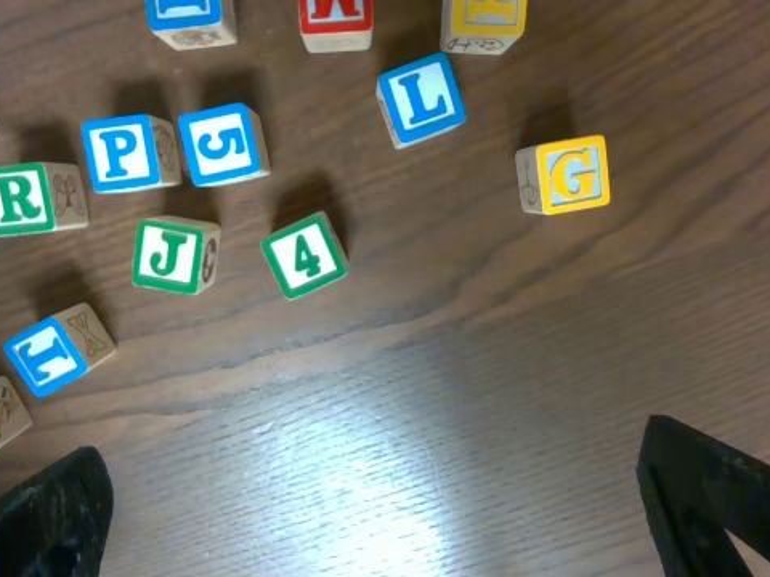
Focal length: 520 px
(1) Based on the image, should the gripper go left or right to approach the green-faced cube near (32, 193)?
Solution: left
(2) To move away from the green-faced cube near (32, 193), should the gripper go up or down in the image?
Solution: down
